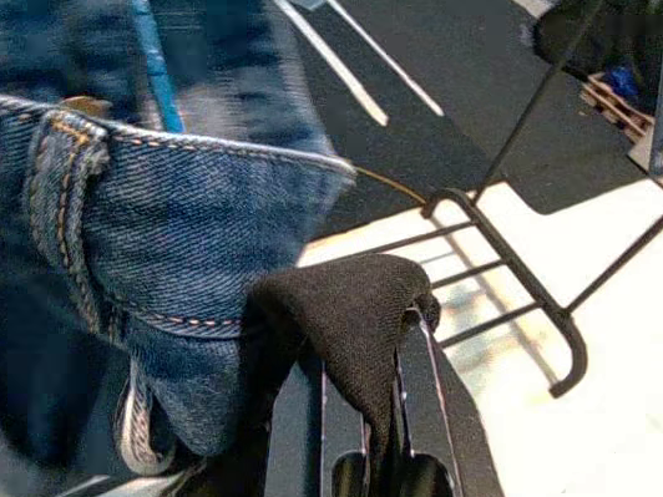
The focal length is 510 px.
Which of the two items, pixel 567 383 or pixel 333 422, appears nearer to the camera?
pixel 333 422

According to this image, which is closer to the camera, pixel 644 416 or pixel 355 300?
pixel 355 300

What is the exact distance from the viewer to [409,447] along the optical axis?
0.07 meters

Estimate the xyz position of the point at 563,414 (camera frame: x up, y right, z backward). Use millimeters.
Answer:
(-311, 437, -956)

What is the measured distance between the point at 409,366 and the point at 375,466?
15 mm

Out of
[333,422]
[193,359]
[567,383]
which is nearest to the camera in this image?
[333,422]

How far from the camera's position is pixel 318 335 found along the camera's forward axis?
7.8cm

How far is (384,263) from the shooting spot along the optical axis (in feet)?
0.31

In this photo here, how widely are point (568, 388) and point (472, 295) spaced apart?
0.24 metres

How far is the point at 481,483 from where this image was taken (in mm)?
65

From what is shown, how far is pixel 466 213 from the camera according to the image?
1031 millimetres

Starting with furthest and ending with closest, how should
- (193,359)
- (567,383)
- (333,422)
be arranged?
(567,383) → (193,359) → (333,422)

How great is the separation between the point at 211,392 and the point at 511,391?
0.96 m

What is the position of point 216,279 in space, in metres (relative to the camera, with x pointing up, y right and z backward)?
(-0.006, -0.022, -0.096)

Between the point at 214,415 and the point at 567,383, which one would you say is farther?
the point at 567,383

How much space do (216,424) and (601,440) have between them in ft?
3.43

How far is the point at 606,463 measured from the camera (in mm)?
921

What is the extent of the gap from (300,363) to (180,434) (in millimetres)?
33

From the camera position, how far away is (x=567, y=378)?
93.8 centimetres

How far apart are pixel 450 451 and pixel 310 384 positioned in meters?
0.02

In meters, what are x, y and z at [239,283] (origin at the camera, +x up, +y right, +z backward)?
(-0.007, -0.017, -0.096)

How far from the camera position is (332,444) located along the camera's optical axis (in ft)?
0.22

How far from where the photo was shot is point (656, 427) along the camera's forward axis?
982 mm
